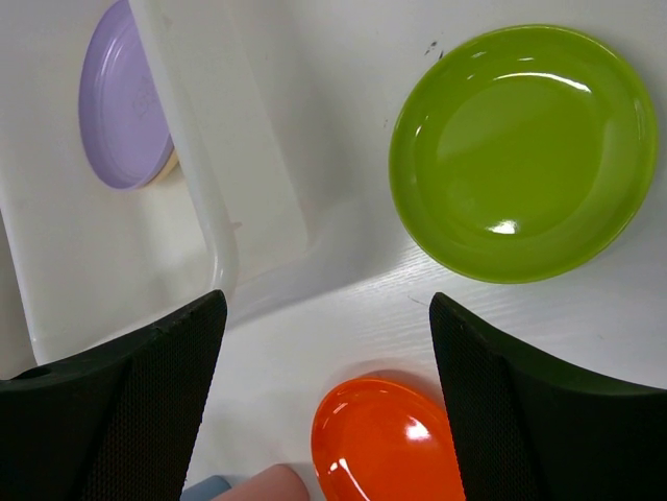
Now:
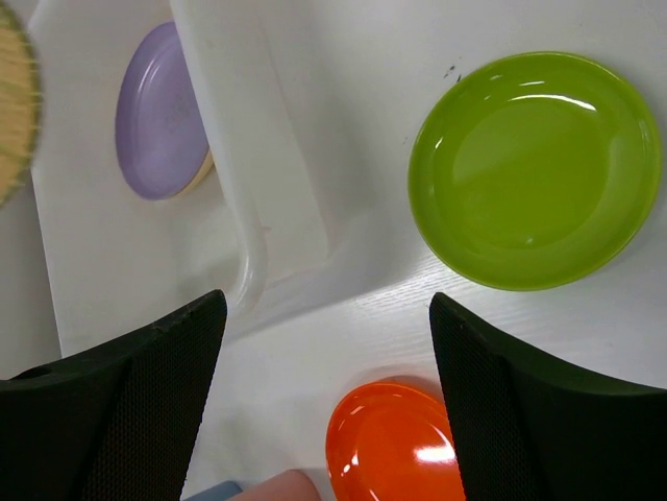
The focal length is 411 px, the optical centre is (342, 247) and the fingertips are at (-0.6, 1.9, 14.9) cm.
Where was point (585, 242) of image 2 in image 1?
[577, 231]
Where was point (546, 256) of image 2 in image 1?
[535, 246]
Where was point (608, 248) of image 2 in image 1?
[600, 238]
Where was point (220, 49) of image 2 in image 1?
[180, 28]
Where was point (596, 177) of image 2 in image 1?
[588, 162]
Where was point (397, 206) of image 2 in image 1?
[378, 194]
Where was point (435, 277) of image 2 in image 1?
[419, 268]
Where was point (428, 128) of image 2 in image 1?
[409, 111]
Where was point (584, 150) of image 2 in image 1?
[575, 133]
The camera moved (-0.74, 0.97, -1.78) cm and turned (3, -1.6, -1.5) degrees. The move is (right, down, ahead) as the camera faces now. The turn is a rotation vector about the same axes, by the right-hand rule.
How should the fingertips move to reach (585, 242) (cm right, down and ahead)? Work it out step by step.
In image 1: (577, 231)
Lens distortion: small
Without the rotation = (577, 231) rotated by (-3, 1.6, 1.5) degrees = (592, 259)
Disparity in y = 259 - 242 = 17 px
Pixels from centre = 259 - 247 = 12 px
Depth = (focal length * move down - pixels from centre * move ahead) / disparity = (411 * 0.97 - 12 * (-1.78)) / 17 = (398.67 - (-21.36)) / 17 = 420.03 / 17 = 24.7 cm
Right of the camera ≈ 14.8 cm
Down from the camera ≈ -0.3 cm
From the fingertips = (right, down, depth) - fingertips = (14.8, -0.3, 24.7) - (-0.6, 1.9, 14.9) = (15.4, -2.2, 9.8) cm
Would closing now pinch that exact spot? no
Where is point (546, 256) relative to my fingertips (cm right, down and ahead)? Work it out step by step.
In image 1: (535, 246)
Lens distortion: small
Without the rotation = (535, 246) rotated by (-3, 1.6, 1.5) degrees = (549, 273)
Disparity in y = 273 - 256 = 17 px
Pixels from centre = 273 - 247 = 26 px
Depth = (focal length * move down - pixels from centre * move ahead) / disparity = (411 * 0.97 - 26 * (-1.78)) / 17 = (398.67 - (-46.28)) / 17 = 444.95 / 17 = 26.2 cm
Right of the camera = (x - centre x) * depth / focal length = (546 - 342) * 26.2 / 411 = 13.0 cm
Down from the camera = (y - centre y) * depth / focal length = (256 - 247) * 26.2 / 411 = 0.6 cm
From the fingertips = (right, down, depth) - fingertips = (13.0, 0.6, 26.2) - (-0.6, 1.9, 14.9) = (13.6, -1.3, 11.3) cm
Would closing now pinch that exact spot? no
